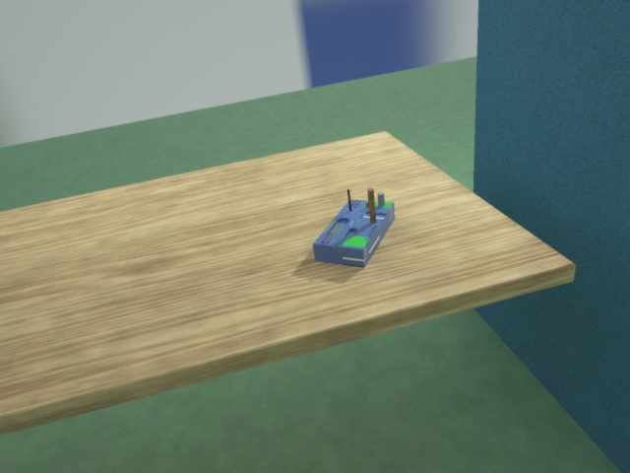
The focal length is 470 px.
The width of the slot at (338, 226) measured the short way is 2.1 centimetres.
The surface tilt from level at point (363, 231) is 0°.
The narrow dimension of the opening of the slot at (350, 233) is 1.3 centimetres.
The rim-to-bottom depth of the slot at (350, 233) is 0.5 centimetres.
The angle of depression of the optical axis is 29°.
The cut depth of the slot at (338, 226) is 0.6 centimetres.
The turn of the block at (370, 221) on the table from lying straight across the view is 65°.
